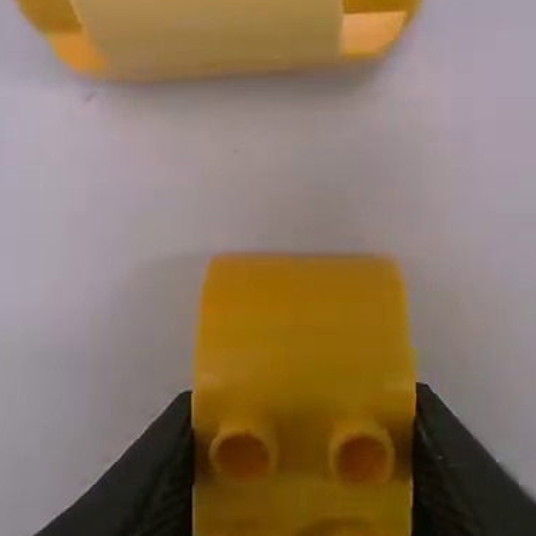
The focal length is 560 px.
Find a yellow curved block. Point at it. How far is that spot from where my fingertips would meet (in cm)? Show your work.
Where the fingertips would meet: pixel (305, 418), depth ~ 9.5 cm
Yellow curved block: pixel (305, 382), depth ~ 7.7 cm
Ahead = object depth - fingertip depth = 7.7 - 9.5 = -1.8 cm
Right of the fingertips ~ 0.0 cm
Down from the fingertips ~ -1.1 cm
Total distance = sqrt(ahead**2 + right**2 + down**2) = sqrt((-1.8)**2 + 0.0**2 + (-1.1)**2) = 2.1 cm
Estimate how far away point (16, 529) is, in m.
0.107
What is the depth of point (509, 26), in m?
0.097
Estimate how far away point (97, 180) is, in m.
0.101
